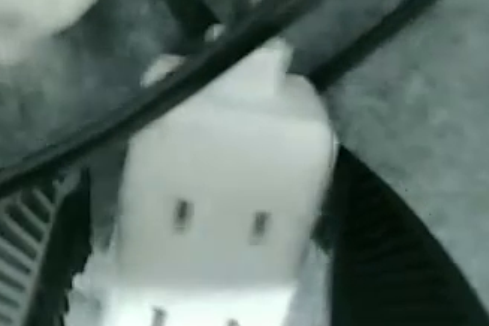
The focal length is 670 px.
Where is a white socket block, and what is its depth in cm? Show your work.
Position in the image: (228, 175)
Edge pixels: (123, 181), (315, 222)
Size in pixels = sqrt((315 - 123)^2 + (222 - 181)^2) = 196 px
True size ≈ 2.9 cm
Distance = focal length * true size / size in pixels = 670 * 2.9 / 196 = 9.9 cm
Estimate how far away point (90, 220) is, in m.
0.12
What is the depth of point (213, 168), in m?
0.10
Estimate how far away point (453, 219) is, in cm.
12.0
